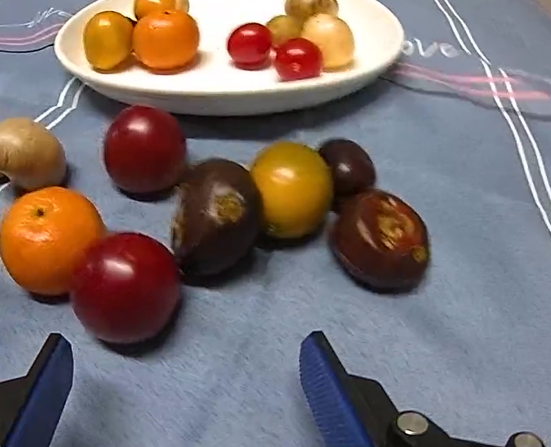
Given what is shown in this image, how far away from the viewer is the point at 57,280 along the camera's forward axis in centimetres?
14.1

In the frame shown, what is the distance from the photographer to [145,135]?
6.98 inches

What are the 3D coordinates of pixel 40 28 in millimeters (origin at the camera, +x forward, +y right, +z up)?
(347, -226, 201)

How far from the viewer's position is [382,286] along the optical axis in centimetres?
16.1

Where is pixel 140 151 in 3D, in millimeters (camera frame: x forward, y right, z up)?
(177, -58, 32)

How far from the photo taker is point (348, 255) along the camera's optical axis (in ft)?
0.52

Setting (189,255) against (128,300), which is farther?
(189,255)

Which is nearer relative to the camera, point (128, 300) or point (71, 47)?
point (128, 300)

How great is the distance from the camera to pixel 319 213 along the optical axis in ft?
0.55

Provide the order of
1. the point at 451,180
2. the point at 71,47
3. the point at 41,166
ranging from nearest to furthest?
the point at 41,166 → the point at 451,180 → the point at 71,47

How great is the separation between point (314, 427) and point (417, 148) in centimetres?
16.1

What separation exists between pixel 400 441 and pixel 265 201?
0.10 m

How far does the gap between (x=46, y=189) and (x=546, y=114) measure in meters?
0.32

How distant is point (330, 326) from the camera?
15.3cm

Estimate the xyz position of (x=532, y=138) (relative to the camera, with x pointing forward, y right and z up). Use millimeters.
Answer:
(246, 176, 56)

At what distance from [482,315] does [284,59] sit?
0.587 ft

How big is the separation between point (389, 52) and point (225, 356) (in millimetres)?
206

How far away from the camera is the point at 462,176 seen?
21.6cm

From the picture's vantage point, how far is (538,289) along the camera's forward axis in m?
0.17

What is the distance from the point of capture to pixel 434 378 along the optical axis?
0.457ft

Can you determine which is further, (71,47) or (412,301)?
(71,47)

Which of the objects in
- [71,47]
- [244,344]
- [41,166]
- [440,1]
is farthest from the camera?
[440,1]

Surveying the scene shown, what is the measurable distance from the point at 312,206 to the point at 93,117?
160mm
